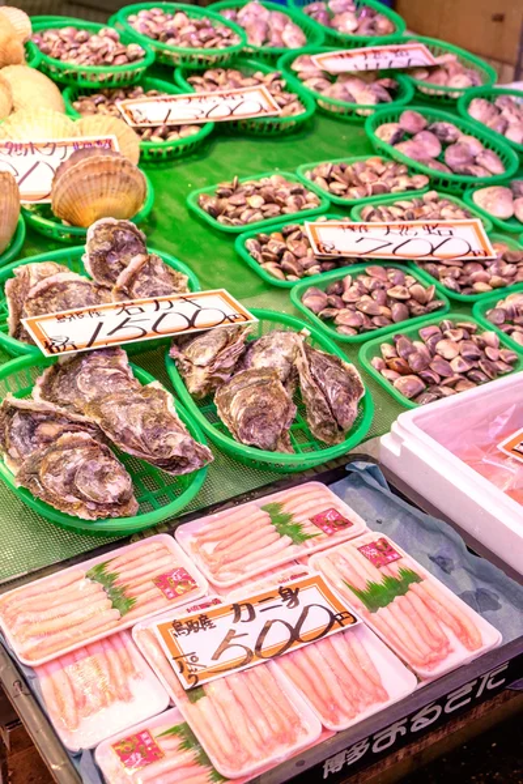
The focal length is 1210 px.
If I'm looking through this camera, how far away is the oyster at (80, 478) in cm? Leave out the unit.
116
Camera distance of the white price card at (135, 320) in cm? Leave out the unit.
134
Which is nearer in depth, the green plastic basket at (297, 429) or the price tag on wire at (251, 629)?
price tag on wire
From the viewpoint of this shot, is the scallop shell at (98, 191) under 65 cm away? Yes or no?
No
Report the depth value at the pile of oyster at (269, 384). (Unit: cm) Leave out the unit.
129
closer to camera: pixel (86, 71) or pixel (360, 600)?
pixel (360, 600)
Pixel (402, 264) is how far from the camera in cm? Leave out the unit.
162
